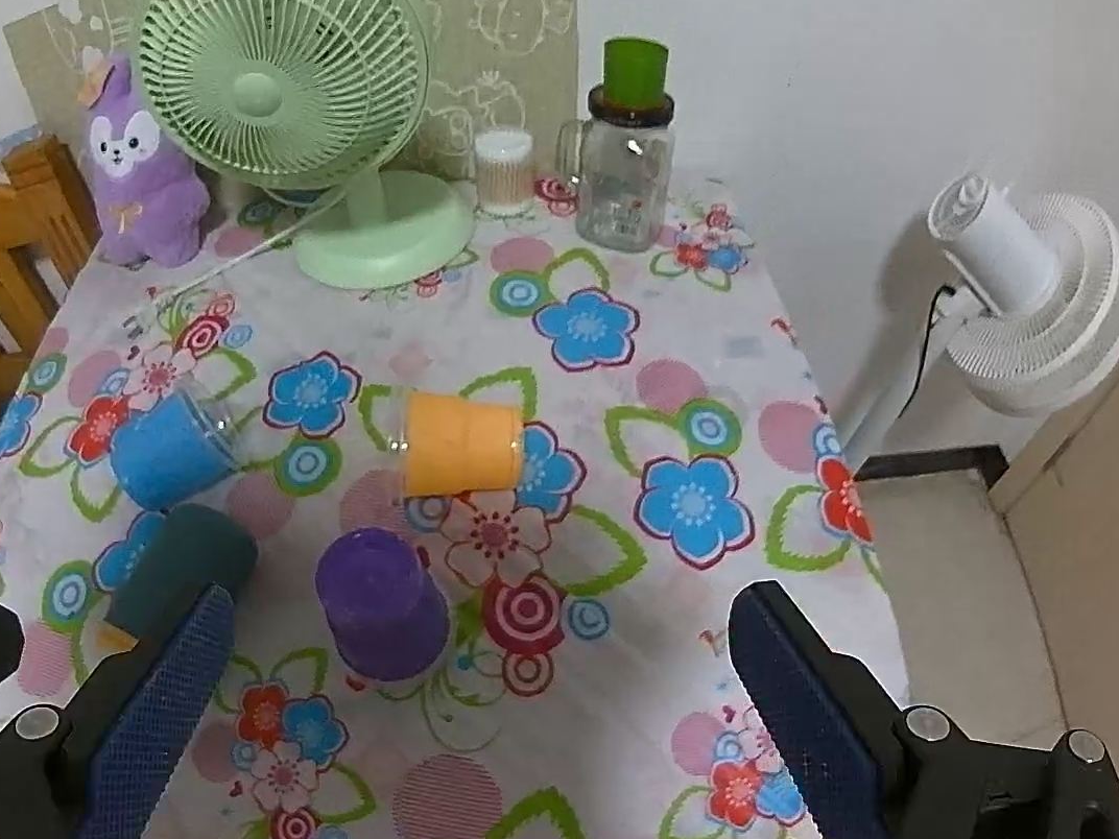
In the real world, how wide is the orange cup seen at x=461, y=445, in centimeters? Looks like 7.0 centimeters.
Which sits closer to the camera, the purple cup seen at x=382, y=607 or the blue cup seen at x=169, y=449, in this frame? The purple cup is closer.
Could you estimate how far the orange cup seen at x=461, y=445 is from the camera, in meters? Roughly 0.376 meters from the viewpoint.
